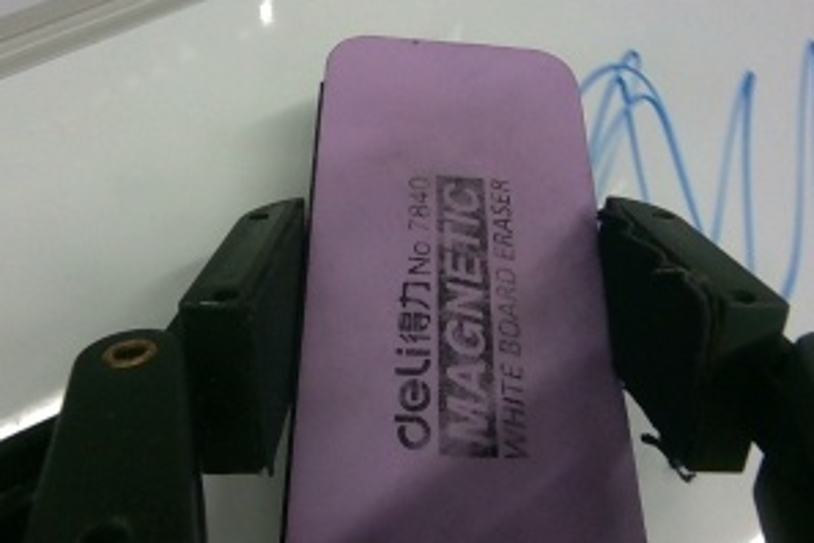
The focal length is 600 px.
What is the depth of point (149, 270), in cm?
12.2
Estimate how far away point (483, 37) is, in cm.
15.7
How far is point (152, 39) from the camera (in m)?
0.15
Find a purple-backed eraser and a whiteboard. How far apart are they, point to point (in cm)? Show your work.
Purple-backed eraser: pixel (464, 448), depth ≈ 7.6 cm
Whiteboard: pixel (31, 207), depth ≈ 12.6 cm
Difference in the image plane ≈ 9.2 cm
Depth difference = 12.6 - 7.6 = 5.0 cm
Straight-line distance = sqrt(difference in the image plane^2 + depth difference^2) = sqrt(9.2^2 + 5.0^2) = 10.5 cm
